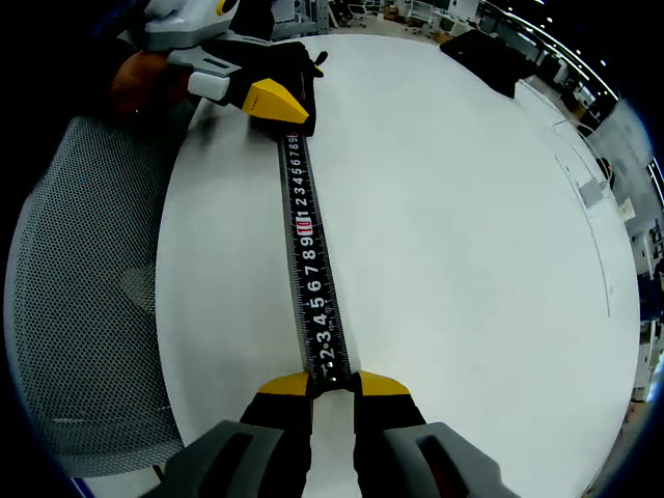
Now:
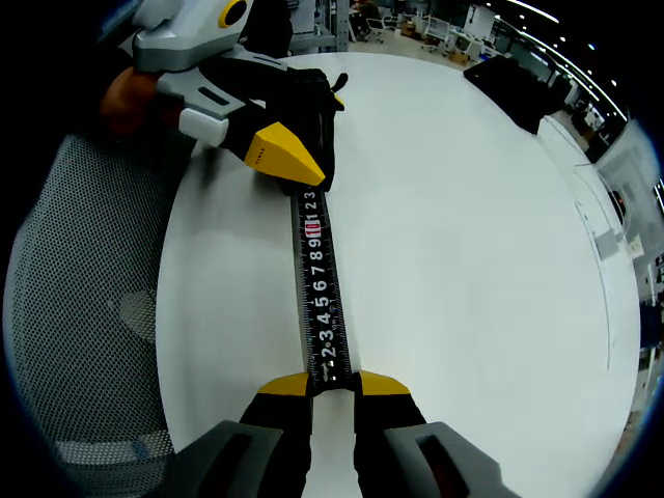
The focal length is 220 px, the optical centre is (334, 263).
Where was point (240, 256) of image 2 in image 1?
[235, 197]
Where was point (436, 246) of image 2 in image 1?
[413, 180]
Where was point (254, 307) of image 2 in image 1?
[247, 237]
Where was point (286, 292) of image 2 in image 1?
[277, 220]
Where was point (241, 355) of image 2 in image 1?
[233, 282]
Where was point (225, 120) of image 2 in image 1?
[227, 78]
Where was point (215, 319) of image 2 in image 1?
[210, 252]
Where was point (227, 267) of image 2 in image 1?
[223, 207]
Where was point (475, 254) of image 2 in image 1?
[452, 189]
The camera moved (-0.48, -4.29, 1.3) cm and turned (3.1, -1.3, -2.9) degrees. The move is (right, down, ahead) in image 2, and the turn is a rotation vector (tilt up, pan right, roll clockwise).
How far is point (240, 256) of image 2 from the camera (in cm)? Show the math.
Match in image 1: (235, 197)
Lens distortion: too large to triangulate
Depth ≈ 14.8 cm
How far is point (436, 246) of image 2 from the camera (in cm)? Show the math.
Match in image 1: (413, 180)
Lens distortion: too large to triangulate
Depth ≈ 15.3 cm
